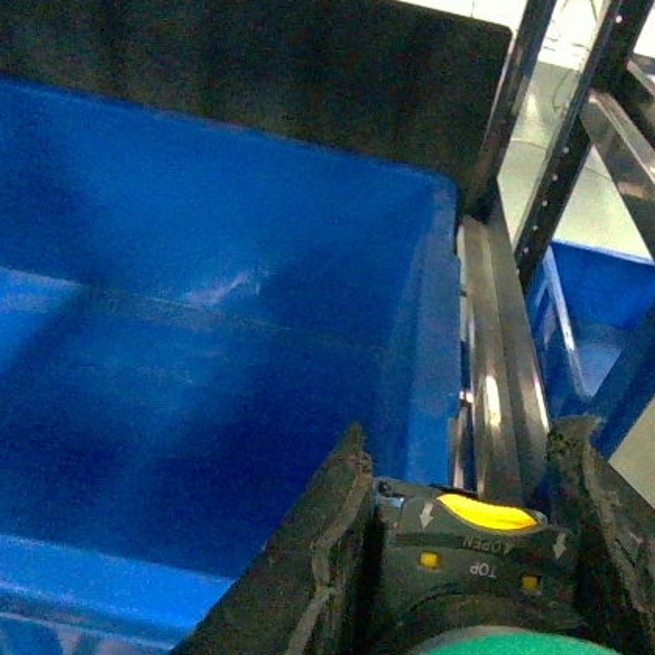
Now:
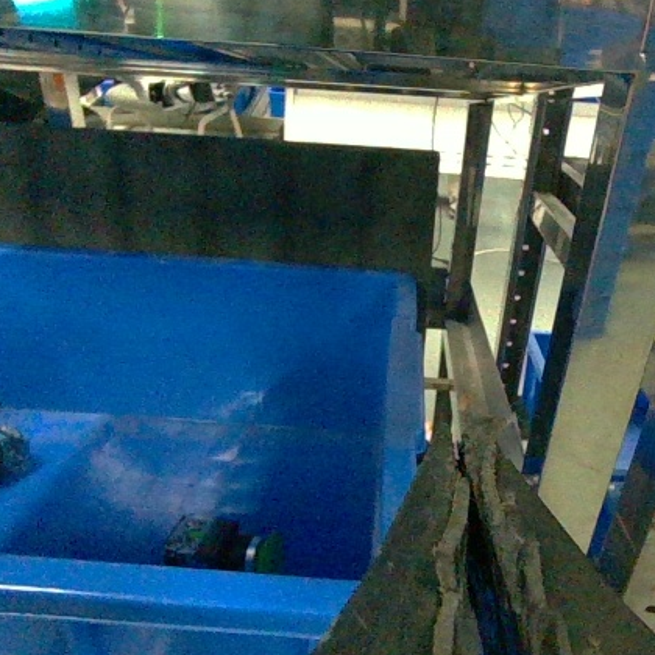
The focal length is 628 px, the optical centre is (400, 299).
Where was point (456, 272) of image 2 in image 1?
[485, 164]
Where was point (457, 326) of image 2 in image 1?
[475, 225]
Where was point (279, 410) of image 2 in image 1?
[277, 309]
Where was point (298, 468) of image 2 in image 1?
[292, 376]
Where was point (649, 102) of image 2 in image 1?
out of view
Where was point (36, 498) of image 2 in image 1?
out of view
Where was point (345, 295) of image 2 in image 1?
[370, 190]
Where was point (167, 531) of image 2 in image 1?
[140, 430]
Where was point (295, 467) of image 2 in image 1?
[288, 374]
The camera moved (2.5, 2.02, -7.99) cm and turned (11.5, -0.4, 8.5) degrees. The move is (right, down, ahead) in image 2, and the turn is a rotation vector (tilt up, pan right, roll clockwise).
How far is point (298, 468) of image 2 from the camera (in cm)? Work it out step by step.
In image 1: (292, 376)
Lens distortion: small
Corrected for the turn = (292, 376) rotated by (-11.5, 0.4, -8.5) degrees = (314, 524)
Disparity in y = 524 − 468 = 56 px
Pixels from centre = 524 − 299 = 225 px
Depth = (focal length × move down − pixels from centre × move ahead) ÷ disparity = (628 × 2.02 − 225 × (-7.99)) ÷ 56 = (1268.56 − (-1797.75)) ÷ 56 = 3066.31 ÷ 56 = 54.8 cm
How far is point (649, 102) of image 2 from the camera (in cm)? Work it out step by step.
In image 1: out of view, so can't triangulate
Estimated depth ≈ 23.3 cm
